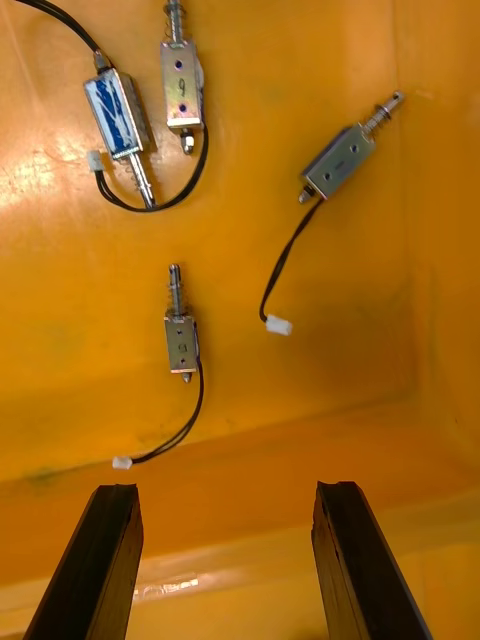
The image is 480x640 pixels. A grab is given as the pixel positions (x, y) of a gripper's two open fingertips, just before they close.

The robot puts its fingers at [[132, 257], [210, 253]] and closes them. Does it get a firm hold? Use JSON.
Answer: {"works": false, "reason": "slips"}

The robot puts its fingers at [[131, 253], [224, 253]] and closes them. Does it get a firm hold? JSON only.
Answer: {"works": false, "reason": "slips"}

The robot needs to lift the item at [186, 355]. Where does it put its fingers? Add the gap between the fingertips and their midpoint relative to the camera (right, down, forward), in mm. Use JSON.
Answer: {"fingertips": [[144, 318], [217, 310]], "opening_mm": 37, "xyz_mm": [-25, 2, 196]}

